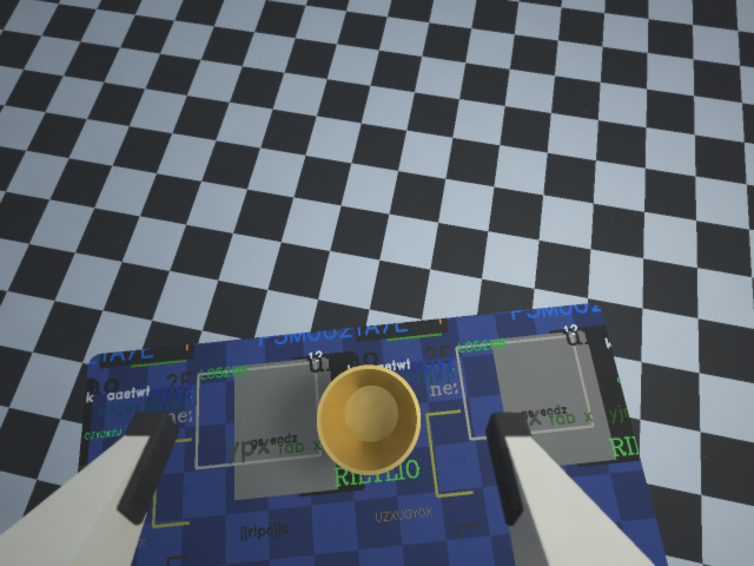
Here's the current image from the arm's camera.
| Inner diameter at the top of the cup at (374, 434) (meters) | 0.07 m |
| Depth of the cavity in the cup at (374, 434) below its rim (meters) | 0.06 m |
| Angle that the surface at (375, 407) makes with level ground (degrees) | 0 deg |
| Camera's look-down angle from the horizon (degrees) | 75 deg |
